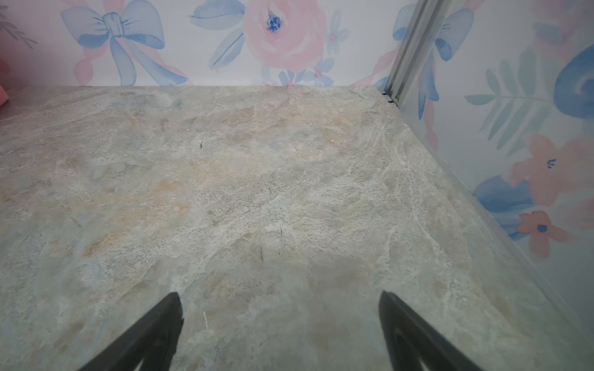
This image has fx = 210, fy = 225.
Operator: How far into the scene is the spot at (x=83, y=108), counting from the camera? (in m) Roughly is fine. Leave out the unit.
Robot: 0.31
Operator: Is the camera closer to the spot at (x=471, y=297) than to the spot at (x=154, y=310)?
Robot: no
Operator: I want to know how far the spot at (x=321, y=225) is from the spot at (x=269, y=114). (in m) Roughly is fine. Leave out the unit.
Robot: 0.19
